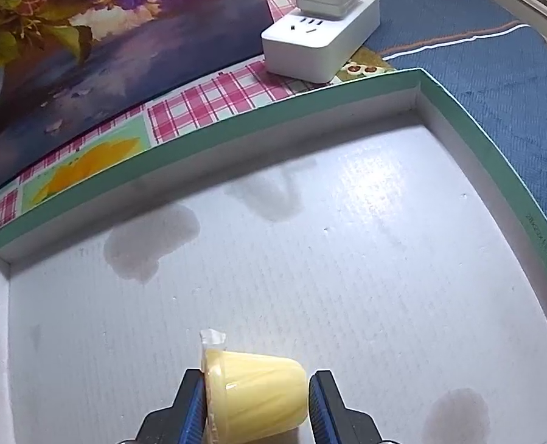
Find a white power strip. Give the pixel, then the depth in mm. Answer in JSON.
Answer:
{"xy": [324, 27], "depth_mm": 229}

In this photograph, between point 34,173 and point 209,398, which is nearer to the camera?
point 209,398

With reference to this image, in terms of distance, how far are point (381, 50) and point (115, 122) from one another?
0.683 ft

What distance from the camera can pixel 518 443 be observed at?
4.34 inches

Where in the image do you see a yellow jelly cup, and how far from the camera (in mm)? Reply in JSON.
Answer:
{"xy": [255, 395], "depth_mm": 111}

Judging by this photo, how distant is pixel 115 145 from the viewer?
24.7 cm

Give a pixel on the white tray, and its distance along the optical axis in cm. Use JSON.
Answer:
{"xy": [369, 242], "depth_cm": 17.1}

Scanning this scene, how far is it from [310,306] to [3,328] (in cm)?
18.5

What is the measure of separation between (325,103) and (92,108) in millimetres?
177

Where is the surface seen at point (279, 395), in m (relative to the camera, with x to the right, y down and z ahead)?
(0.002, 0.057, 0.114)

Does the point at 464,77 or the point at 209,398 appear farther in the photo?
the point at 464,77

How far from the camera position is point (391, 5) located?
297 mm

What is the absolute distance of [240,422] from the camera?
10.6 cm

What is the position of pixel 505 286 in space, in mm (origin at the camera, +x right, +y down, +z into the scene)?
(109, 26, 148)

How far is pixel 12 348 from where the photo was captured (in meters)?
0.173

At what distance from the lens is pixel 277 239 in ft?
0.590

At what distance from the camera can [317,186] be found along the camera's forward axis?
0.633 feet

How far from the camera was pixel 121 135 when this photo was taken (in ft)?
0.823

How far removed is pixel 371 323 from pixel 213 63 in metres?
0.218
